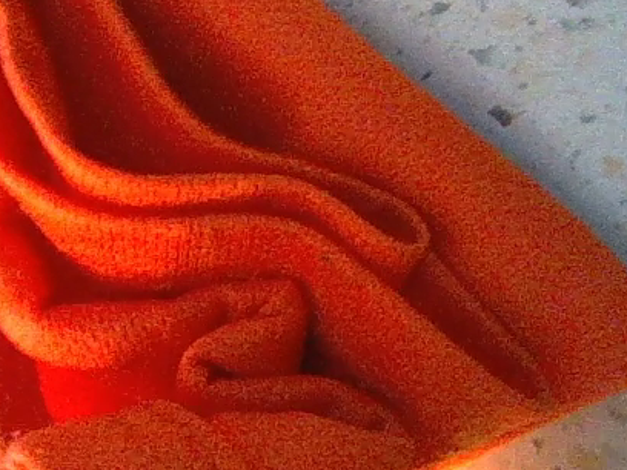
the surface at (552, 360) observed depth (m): 0.07
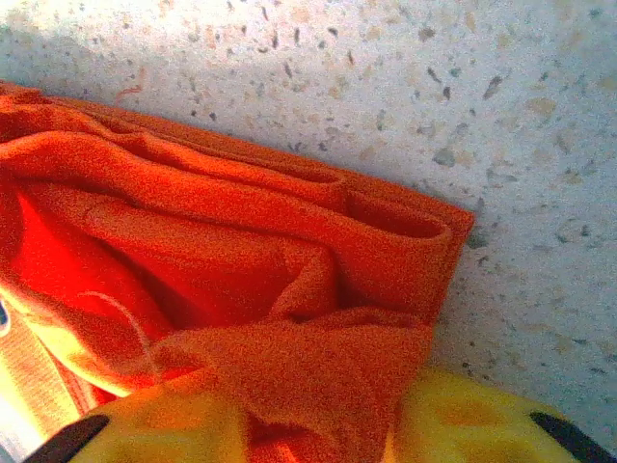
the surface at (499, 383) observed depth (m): 0.08
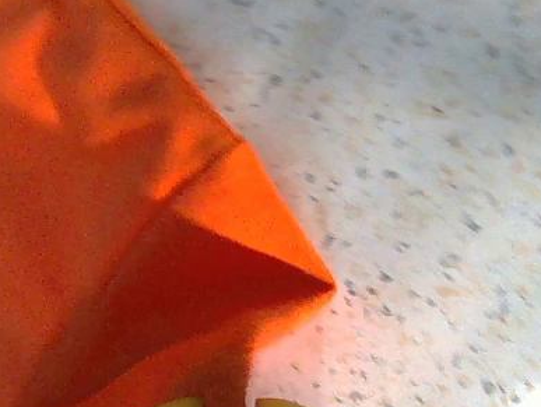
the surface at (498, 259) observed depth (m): 0.14
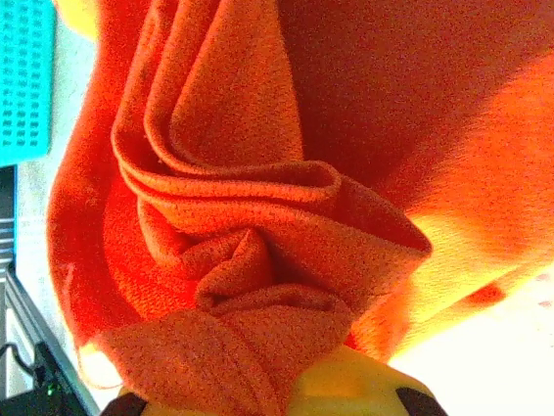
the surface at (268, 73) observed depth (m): 0.10
